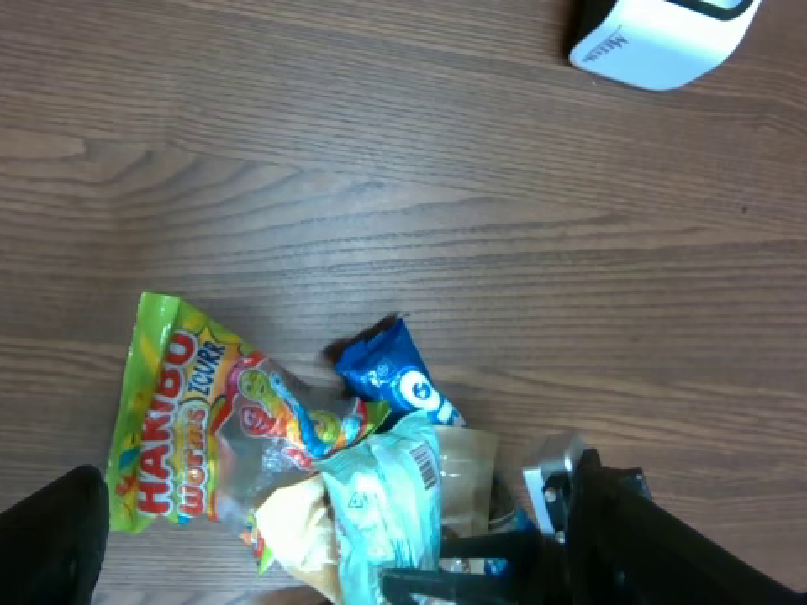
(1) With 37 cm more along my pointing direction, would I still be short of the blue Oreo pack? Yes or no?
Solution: No
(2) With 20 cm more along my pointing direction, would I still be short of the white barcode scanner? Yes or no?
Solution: Yes
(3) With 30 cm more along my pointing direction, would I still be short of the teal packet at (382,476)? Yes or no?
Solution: No
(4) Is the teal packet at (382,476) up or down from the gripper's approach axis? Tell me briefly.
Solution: It's down.
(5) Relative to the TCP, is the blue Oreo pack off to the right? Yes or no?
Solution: Yes
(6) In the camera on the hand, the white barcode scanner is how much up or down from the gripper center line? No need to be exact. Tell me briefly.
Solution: Jog 7 cm up.
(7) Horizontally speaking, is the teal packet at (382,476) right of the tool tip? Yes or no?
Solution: Yes
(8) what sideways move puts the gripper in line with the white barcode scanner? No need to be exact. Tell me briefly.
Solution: Roughly 20 cm right for the white barcode scanner.
